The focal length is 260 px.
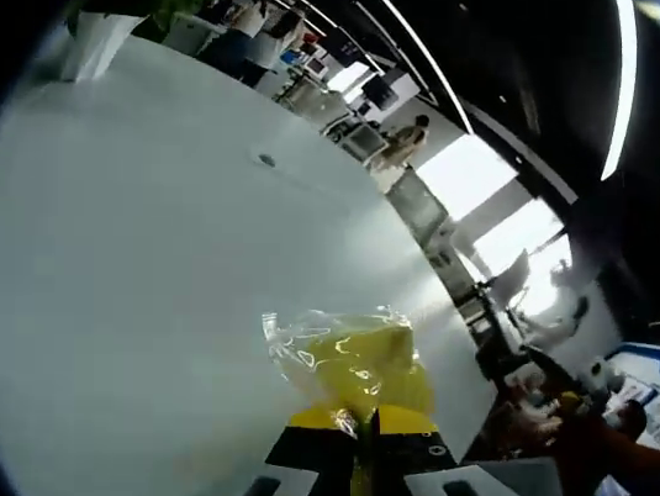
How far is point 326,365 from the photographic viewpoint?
0.108 metres

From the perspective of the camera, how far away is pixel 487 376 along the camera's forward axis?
60.5 centimetres

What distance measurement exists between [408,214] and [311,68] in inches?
93.77

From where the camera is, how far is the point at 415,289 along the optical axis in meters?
0.607

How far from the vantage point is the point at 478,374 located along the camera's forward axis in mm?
557

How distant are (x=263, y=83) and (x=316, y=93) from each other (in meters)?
0.706

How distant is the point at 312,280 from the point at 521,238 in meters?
3.675

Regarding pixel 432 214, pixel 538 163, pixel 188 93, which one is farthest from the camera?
pixel 538 163

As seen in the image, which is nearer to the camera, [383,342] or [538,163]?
[383,342]

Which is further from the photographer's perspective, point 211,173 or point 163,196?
point 211,173

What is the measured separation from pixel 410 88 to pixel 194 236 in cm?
537.7

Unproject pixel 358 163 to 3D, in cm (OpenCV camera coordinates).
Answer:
(12.0, -38.4, 113.5)

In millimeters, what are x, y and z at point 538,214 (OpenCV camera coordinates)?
(2876, -572, 2782)

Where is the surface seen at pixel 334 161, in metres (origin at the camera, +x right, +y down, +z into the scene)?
(0.011, -0.295, 0.853)

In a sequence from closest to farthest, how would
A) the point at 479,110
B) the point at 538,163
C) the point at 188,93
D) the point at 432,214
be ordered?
1. the point at 188,93
2. the point at 432,214
3. the point at 538,163
4. the point at 479,110

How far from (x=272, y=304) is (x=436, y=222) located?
138.6cm

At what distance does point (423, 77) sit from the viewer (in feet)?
12.758

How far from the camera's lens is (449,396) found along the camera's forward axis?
38.4 cm

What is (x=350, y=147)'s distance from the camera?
8.888ft

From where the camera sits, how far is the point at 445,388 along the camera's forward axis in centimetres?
39.5

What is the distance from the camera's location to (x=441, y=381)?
0.399m

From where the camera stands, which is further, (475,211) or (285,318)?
(475,211)
